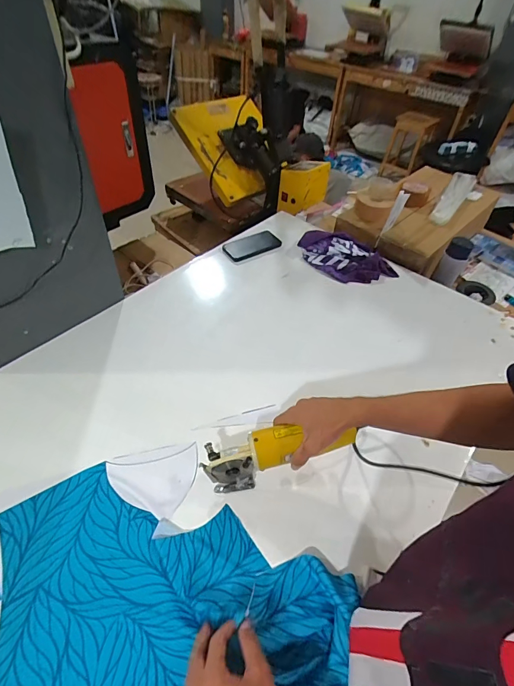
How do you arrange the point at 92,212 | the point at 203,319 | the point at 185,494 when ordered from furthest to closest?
1. the point at 203,319
2. the point at 92,212
3. the point at 185,494

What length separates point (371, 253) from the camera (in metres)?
1.01

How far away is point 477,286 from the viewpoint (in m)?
1.03

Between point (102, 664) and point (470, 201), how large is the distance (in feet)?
4.61

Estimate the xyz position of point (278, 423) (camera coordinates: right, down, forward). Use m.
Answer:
(0.035, 0.128, 0.576)

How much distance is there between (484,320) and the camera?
874 millimetres

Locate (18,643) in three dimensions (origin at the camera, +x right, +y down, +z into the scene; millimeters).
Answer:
(-296, 372, 451)

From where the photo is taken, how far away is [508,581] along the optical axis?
251 millimetres

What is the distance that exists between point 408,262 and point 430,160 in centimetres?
189.5

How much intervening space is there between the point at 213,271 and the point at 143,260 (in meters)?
0.41

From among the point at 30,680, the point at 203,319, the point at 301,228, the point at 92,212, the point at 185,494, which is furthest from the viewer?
the point at 301,228

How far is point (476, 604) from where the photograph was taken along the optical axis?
0.869 feet

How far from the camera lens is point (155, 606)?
484 mm

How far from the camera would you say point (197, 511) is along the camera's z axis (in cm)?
56.9

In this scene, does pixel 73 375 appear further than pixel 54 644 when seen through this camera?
Yes

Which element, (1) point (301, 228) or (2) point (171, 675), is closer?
(2) point (171, 675)

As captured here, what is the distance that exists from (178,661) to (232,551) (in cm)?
13.7

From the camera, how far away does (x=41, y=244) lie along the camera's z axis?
2.206 ft

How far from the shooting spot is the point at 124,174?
1.16 meters

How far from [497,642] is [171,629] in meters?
0.40

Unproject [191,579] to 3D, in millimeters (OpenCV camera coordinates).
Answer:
(-90, 329, 504)

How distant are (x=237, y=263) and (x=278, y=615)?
2.618ft

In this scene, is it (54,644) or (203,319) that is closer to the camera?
(54,644)
